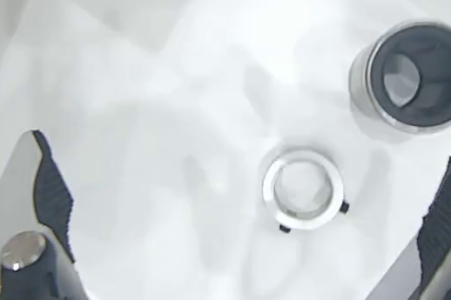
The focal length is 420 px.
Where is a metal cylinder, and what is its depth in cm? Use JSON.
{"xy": [415, 79], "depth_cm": 24.9}
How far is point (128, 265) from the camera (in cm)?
27.9
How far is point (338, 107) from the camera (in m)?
0.26
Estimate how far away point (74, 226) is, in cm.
28.3
